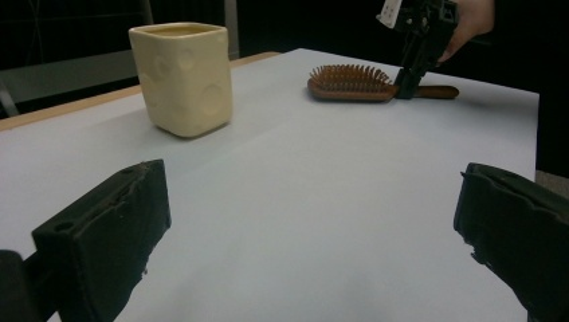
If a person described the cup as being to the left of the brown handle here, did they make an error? no
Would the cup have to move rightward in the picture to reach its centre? yes
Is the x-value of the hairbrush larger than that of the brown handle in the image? no
